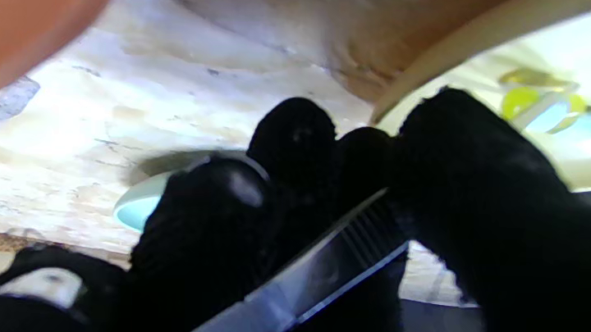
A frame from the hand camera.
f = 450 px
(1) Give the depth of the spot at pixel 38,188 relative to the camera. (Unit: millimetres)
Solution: approximately 232 mm
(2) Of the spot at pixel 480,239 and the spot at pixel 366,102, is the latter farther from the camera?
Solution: yes
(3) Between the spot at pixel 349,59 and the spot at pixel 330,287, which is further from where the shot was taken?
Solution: the spot at pixel 349,59
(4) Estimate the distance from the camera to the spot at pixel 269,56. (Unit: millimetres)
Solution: approximately 119 mm
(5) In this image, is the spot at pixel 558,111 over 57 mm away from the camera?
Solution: yes
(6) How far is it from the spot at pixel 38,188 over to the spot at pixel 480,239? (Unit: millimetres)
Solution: approximately 236 mm
